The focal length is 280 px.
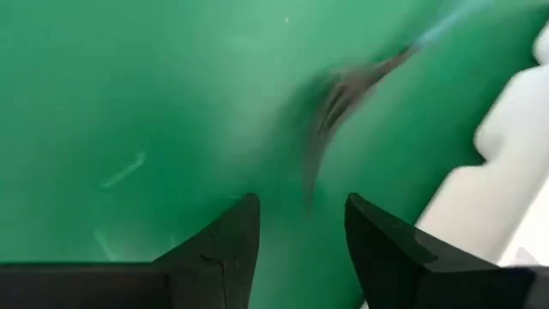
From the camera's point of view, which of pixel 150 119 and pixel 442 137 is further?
pixel 442 137

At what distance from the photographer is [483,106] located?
0.135 metres

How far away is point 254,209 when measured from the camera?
0.297 ft

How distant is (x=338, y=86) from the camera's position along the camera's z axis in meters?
0.114

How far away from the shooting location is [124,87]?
91 millimetres

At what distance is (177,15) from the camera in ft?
0.305

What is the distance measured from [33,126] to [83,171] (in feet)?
0.064

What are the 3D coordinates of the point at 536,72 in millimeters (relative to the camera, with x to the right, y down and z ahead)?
(115, -37, 122)

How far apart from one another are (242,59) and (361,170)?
0.222 ft

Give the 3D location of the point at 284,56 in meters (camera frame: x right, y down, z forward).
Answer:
(0.003, -0.038, 0.107)

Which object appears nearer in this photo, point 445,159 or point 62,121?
point 62,121

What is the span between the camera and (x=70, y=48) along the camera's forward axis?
85 millimetres

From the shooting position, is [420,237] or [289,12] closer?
[420,237]

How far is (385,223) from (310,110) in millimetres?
53

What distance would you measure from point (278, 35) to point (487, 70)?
0.106m

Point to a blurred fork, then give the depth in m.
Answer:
(343, 94), 0.115 m

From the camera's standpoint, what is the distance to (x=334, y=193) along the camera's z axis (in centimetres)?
11.9

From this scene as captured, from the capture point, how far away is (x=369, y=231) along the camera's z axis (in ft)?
0.269
